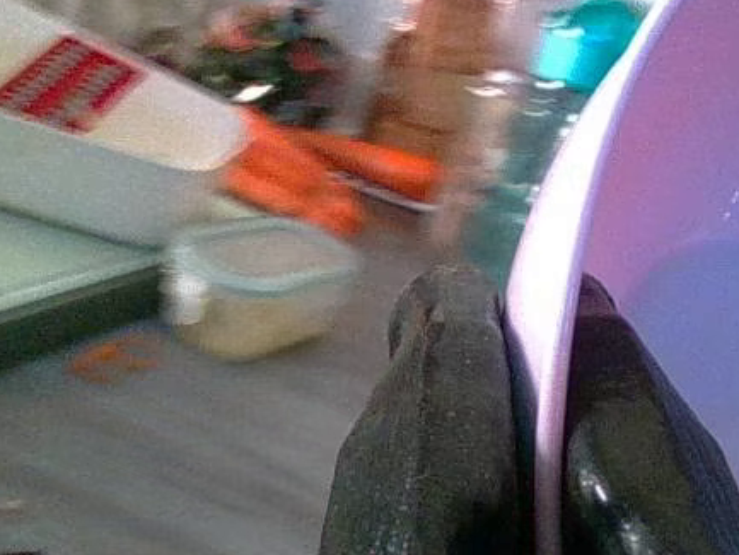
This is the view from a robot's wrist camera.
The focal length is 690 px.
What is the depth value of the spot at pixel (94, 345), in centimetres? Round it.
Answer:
Roughly 32 centimetres
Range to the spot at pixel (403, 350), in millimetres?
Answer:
Roughly 72 millimetres
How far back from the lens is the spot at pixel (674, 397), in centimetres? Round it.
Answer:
Roughly 6 centimetres
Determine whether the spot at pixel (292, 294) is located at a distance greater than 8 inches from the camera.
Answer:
Yes
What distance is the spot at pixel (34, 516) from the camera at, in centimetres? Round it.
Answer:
Roughly 23 centimetres
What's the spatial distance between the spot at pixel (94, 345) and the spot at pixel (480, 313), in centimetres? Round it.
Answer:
Roughly 28 centimetres
